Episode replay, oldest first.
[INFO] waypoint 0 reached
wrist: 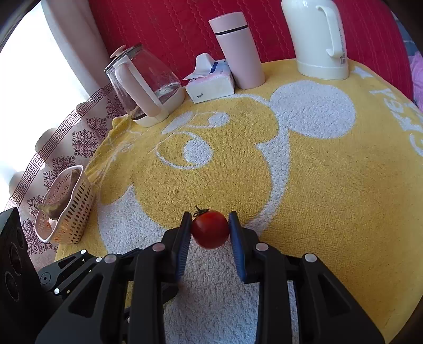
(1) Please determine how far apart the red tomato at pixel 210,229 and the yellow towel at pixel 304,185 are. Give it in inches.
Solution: 3.5 inches.
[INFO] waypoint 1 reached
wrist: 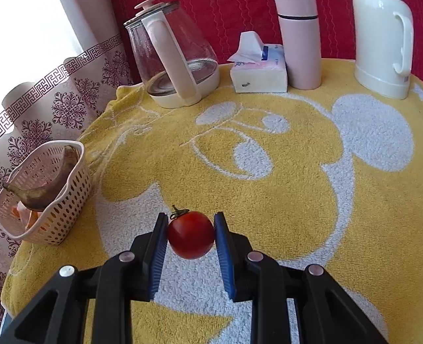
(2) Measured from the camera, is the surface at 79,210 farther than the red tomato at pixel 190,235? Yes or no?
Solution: Yes.
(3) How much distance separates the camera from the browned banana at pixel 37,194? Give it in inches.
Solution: 6.3 inches.
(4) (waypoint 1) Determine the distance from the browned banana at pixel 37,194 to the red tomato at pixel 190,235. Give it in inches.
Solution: 7.4 inches.
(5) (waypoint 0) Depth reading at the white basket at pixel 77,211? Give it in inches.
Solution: 7.8 inches.
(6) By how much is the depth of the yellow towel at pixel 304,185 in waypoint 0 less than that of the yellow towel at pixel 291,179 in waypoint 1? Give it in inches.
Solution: 2.5 inches.
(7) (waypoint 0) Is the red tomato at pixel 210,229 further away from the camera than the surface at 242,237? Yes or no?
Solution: Yes.
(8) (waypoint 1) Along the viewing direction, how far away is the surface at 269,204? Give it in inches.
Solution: 7.1 inches.
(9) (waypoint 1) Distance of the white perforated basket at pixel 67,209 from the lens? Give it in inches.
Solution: 7.7 inches.
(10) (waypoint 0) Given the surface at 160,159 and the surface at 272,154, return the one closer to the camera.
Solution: The surface at 272,154.
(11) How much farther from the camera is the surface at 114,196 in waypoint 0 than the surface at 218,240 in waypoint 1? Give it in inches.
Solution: 5.0 inches.
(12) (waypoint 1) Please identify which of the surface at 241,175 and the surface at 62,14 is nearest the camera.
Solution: The surface at 241,175.
